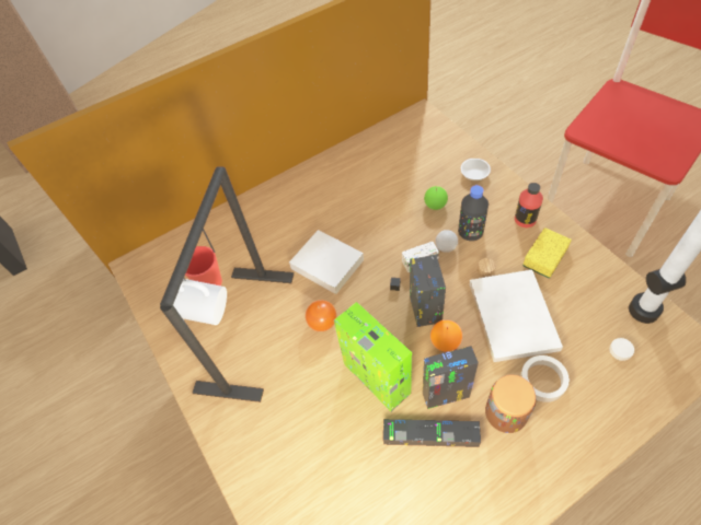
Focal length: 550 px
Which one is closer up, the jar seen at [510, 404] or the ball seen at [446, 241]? The jar
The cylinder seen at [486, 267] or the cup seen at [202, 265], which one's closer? The cup
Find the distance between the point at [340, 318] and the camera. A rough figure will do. Approximately 1.1m
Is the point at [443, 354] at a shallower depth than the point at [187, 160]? Yes
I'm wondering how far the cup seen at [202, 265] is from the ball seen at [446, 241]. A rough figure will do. Approximately 0.6m
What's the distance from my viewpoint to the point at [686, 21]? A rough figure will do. Approximately 1.9m
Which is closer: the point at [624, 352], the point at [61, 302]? The point at [624, 352]
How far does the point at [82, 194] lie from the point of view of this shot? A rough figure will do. Approximately 1.3m
